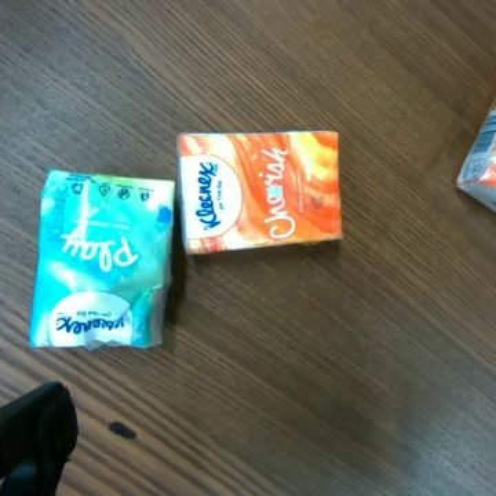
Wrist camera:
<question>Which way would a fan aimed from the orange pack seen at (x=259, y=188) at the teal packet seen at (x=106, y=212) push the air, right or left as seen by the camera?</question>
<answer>left</answer>
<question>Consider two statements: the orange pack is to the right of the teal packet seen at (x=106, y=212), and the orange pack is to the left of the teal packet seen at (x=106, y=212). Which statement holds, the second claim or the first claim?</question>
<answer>the first claim</answer>
